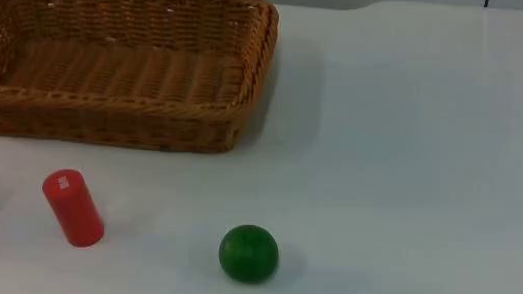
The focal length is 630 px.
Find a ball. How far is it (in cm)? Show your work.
Location: (248, 255)
Endpoints: (219, 250), (278, 258)
Apparent span = sqrt((278 - 219)^2 + (258 - 250)^2) = 60 px
Actual span: about 4.2 cm
Distance from the camera = focal length * actual span / apparent span = 630 * 4.2 / 60 = 44.1 cm
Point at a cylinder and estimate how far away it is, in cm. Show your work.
Location: (74, 210)
Endpoints: (55, 217), (92, 199)
Apparent span = sqrt((92 - 55)^2 + (217 - 199)^2) = 41 px
Actual span: about 2.9 cm
Distance from the camera = focal length * actual span / apparent span = 630 * 2.9 / 41 = 44.6 cm
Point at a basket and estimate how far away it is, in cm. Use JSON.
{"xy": [124, 63], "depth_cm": 65.3}
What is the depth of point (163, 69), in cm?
64.6
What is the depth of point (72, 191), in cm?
45.4
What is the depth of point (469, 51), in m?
0.66
